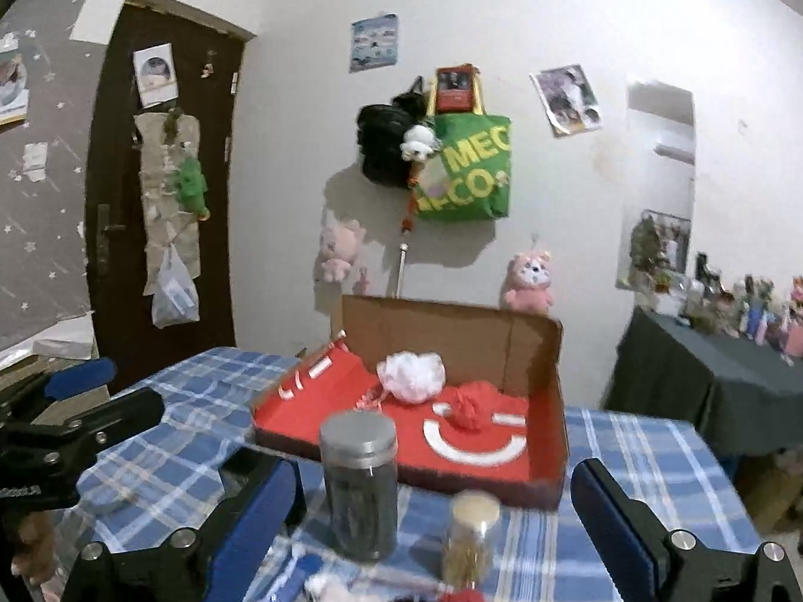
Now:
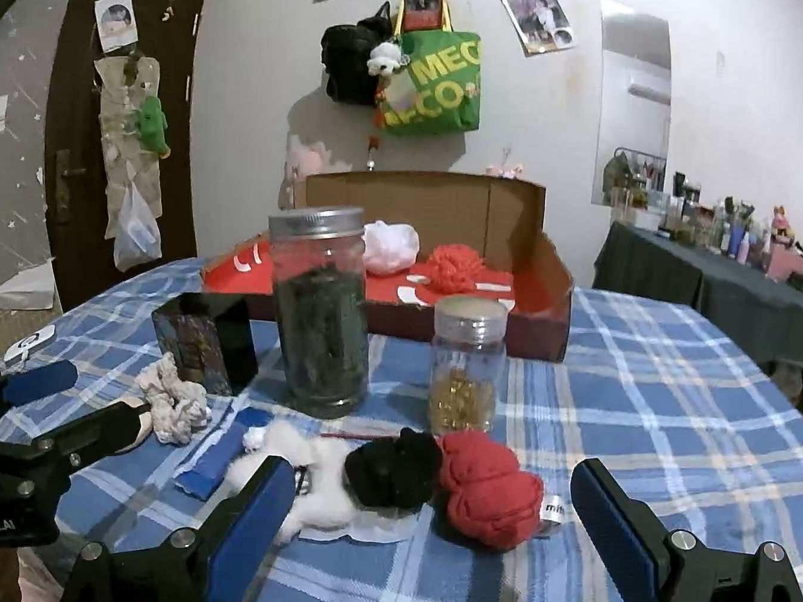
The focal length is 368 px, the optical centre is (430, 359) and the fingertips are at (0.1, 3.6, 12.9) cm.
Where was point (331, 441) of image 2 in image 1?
[369, 596]
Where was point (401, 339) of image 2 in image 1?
[424, 491]
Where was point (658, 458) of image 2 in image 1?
out of view
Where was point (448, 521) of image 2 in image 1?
out of view
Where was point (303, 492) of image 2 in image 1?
out of view
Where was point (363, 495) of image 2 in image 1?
out of view
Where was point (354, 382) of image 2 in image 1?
[387, 543]
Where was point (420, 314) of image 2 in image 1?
[440, 477]
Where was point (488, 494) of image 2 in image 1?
out of view
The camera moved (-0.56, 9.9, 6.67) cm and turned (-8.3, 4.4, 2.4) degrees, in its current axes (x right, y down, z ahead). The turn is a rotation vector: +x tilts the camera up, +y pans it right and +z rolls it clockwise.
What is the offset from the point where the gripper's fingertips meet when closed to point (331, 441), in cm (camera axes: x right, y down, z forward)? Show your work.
Match in image 1: (369, 596)
Lens distortion: too large to triangulate
Depth by eye: about 17.6 cm
Right of the camera: about -4.9 cm
Down from the camera: about 4.1 cm
From the fingertips = (right, down, depth) - fingertips = (-4.9, 4.1, 17.6) - (0.1, 3.6, 12.9) = (-5.0, 0.5, 4.7) cm
If I closed now, would that point be between the fingertips? no
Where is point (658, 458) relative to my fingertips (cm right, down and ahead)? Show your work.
Match in image 1: out of view, so can't triangulate
Depth by eye: about 19.8 cm
Right of the camera: about 14.7 cm
Down from the camera: about 6.4 cm
From the fingertips = (right, down, depth) - fingertips = (14.7, 6.4, 19.8) - (0.1, 3.6, 12.9) = (14.6, 2.8, 6.9) cm
If I closed now, would that point be between the fingertips? no
